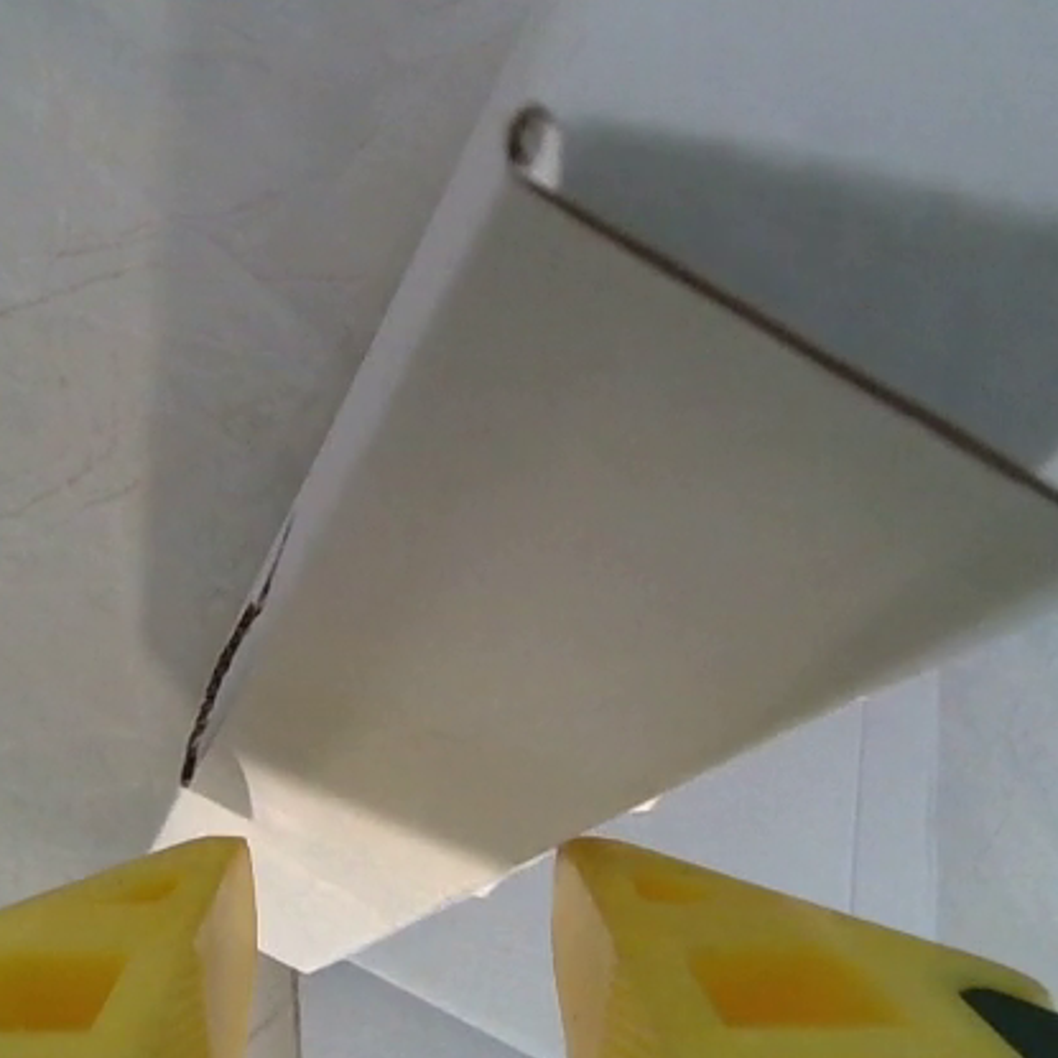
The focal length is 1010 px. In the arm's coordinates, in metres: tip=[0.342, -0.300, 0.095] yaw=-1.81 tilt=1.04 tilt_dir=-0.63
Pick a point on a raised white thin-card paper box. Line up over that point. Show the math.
Raised white thin-card paper box: at (692, 564)
Going straight down, the gripper lands at: (310, 911)
Offset right in the image: about -0.013 m (measured in the arm's xy plane; from this camera angle, the point appears right of the landing spot)
Offset up in the image: about 0.012 m
Image right, in the arm's axes = (cos(yaw), sin(yaw)) = (cos(-1.81), sin(-1.81)) = (-0.237, -0.972)
Image up, in the arm's axes = (-sin(yaw), cos(yaw)) = (0.972, -0.237)
Move = offset right * image right + offset up * image up = -0.013 * (-0.237, -0.972) + 0.012 * (0.972, -0.237) = (0.015, 0.010) m
Target = tip + move = (0.342, -0.300) + (0.015, 0.010) = (0.357, -0.290) m
Length of the move = sqrt(0.015^2 + 0.010^2) = 0.018 m
Lined up to begin with (within 0.02 m)? 0.018 < 0.02, so yes
